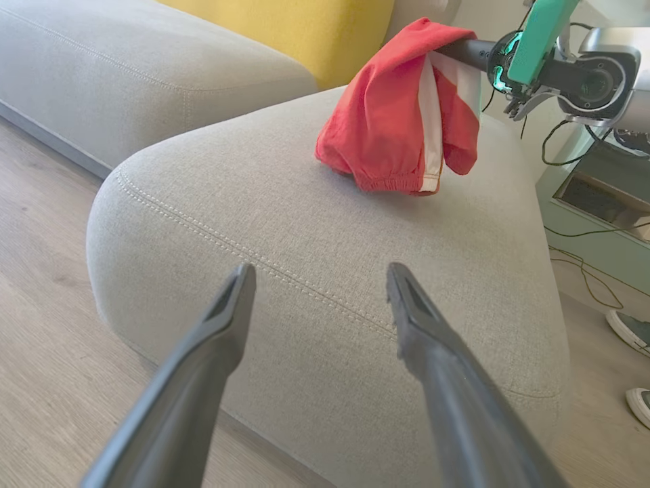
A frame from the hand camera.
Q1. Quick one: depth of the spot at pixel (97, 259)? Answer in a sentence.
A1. In this image, the depth of the spot at pixel (97, 259) is roughly 37.7 centimeters.

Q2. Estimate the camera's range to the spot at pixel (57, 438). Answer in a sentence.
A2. From where the picture was taken, the spot at pixel (57, 438) is about 42.2 centimeters away.

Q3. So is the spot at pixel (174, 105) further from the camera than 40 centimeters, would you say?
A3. yes

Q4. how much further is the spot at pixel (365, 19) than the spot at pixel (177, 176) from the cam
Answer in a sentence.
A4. Along the optical axis, the spot at pixel (365, 19) is offset behind the spot at pixel (177, 176) by 60.1 centimeters.

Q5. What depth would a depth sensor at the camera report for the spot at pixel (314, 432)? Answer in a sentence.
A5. The estimated depth of the spot at pixel (314, 432) from the camera is 33.1 centimeters.

